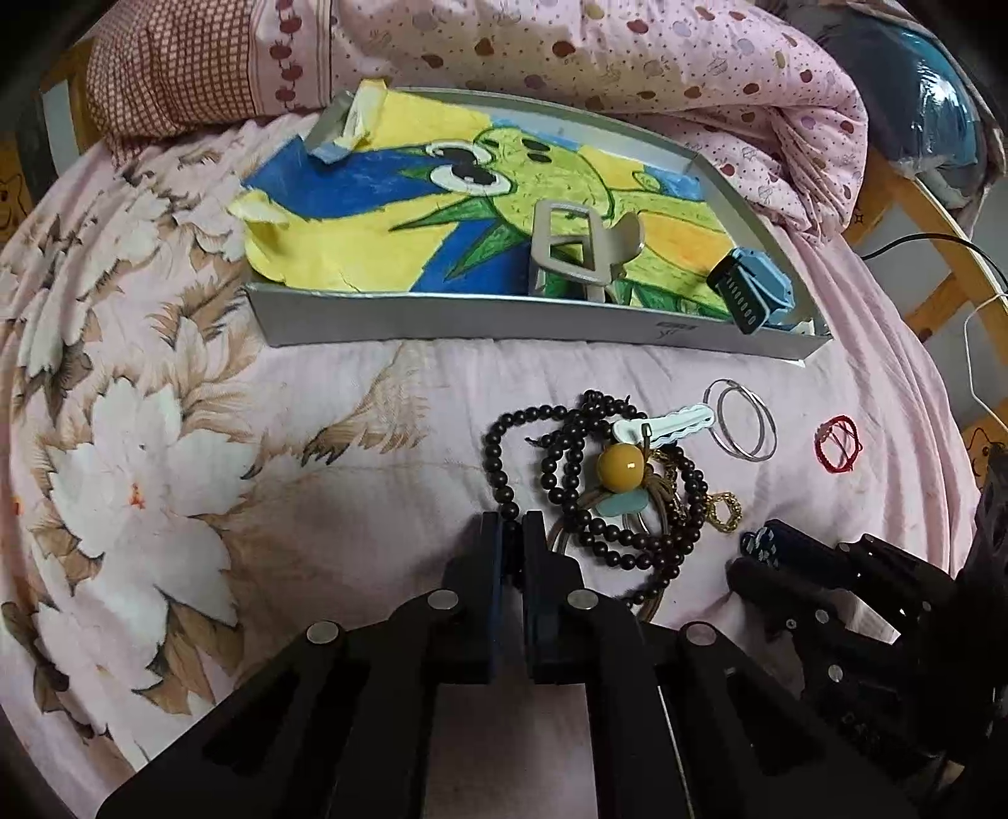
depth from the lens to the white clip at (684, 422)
15.8 cm
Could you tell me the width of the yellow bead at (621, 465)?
1.7 cm
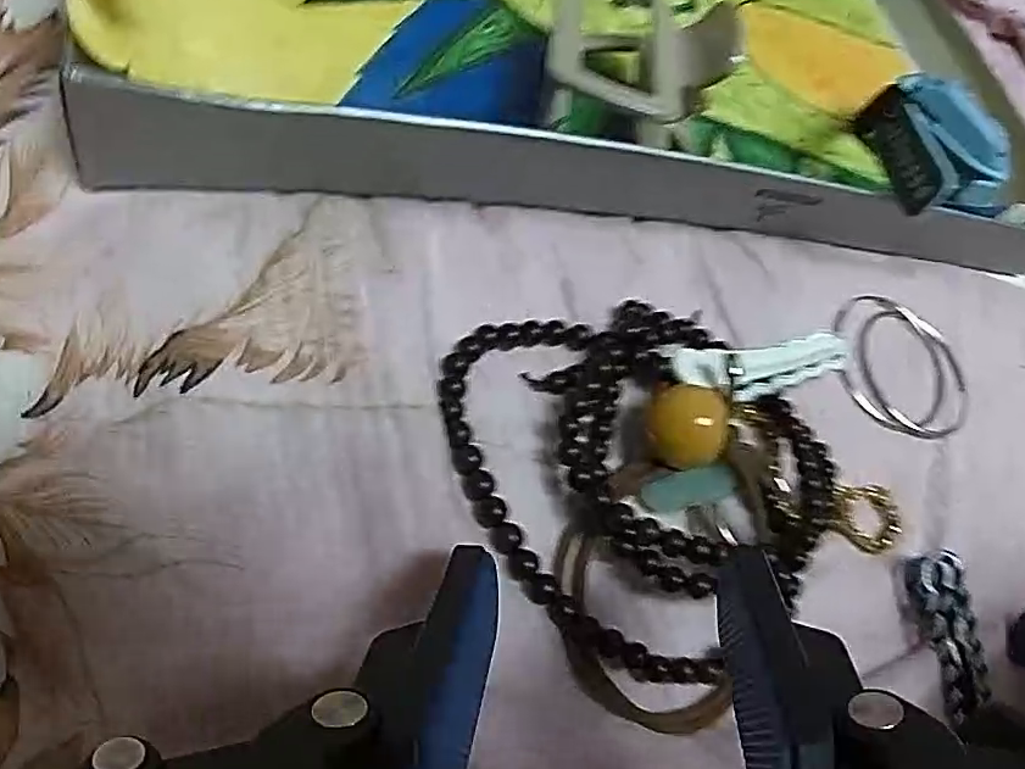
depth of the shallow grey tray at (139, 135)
13.2 cm
